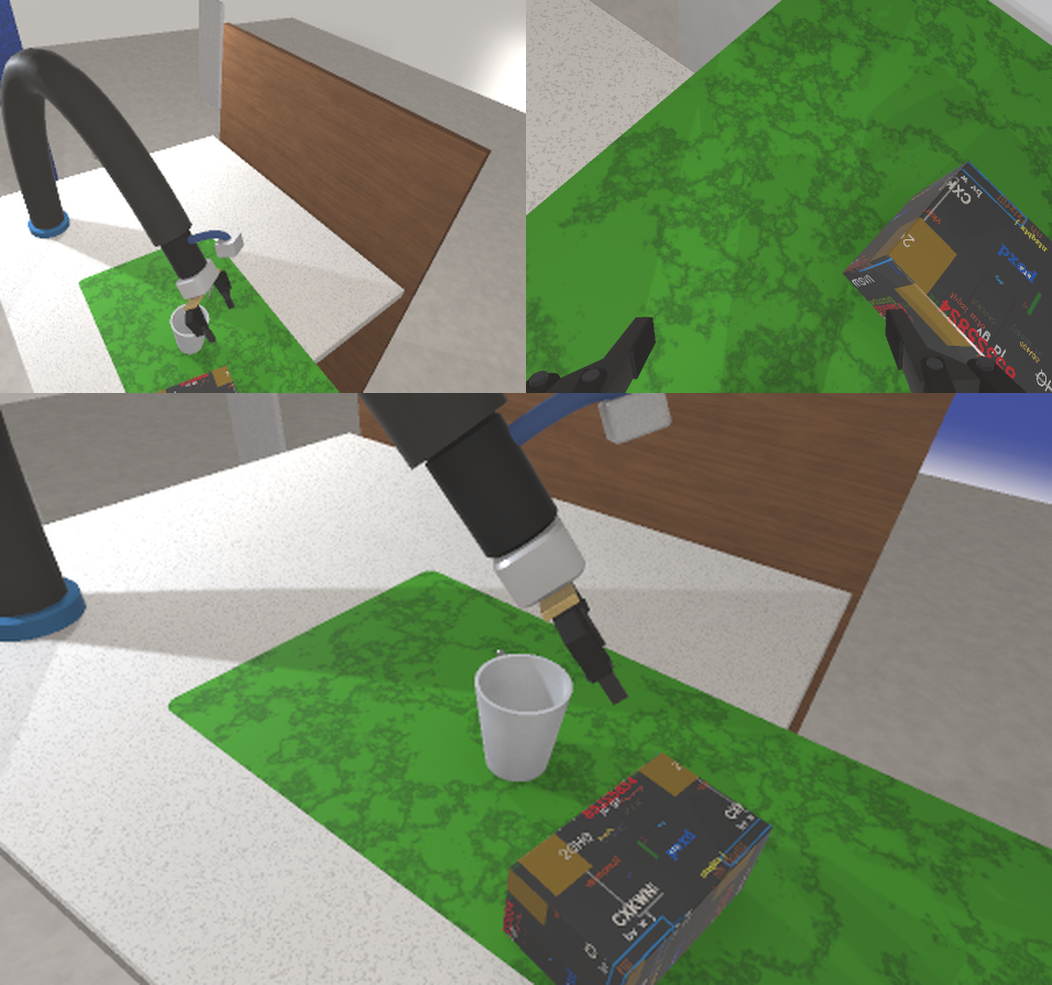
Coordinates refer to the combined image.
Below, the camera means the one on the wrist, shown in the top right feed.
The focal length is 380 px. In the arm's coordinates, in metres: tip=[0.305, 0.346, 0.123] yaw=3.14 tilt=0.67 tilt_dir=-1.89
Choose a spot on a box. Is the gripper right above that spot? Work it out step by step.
Box: at (1006, 301)
Where the gripper would land if it went straight down: (744, 328)
Offset right in the image: about 0.125 m
Offset up in the image: about 0.008 m
Image right, in the arm's axes = (cos(yaw), sin(yaw)) = (cos(3.14), sin(3.14)) = (-1.000, 0.002)
Image up, in the arm's axes = (-sin(yaw), cos(yaw)) = (-0.002, -1.000)
Move = offset right * image right + offset up * image up = 0.125 * (-1.000, 0.002) + 0.008 * (-0.002, -1.000) = (-0.125, -0.008) m
Goal = tip + move = (0.305, 0.346) + (-0.125, -0.008) = (0.180, 0.338) m
Length of the move = sqrt((-0.125)^2 + (-0.008)^2) = 0.125 m
Lined up (within 0.02 m)? 0.125 >= 0.02, so no
